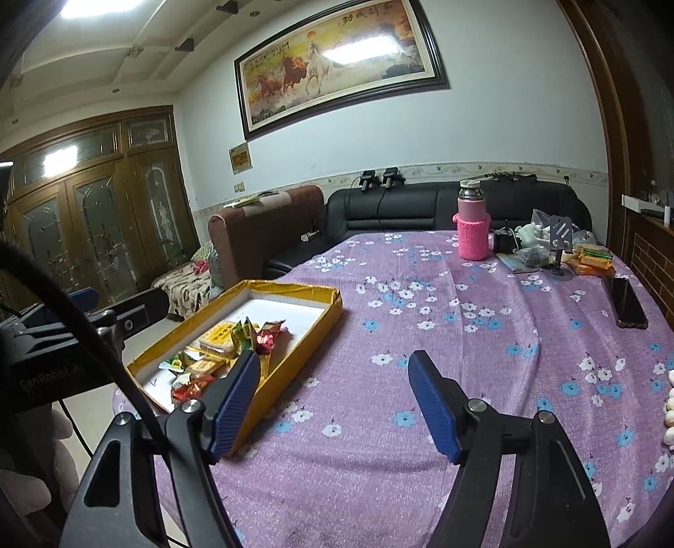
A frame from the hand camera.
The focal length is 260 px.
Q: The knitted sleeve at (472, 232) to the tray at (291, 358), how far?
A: They're about 0.463 meters apart.
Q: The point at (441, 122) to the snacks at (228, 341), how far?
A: They're about 1.769 meters apart.
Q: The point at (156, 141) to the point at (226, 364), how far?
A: They're about 3.428 meters apart.
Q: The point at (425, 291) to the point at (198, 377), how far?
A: They're about 0.388 meters apart.
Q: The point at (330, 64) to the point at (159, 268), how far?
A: They're about 2.811 meters apart.
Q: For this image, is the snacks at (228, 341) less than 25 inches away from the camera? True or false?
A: true
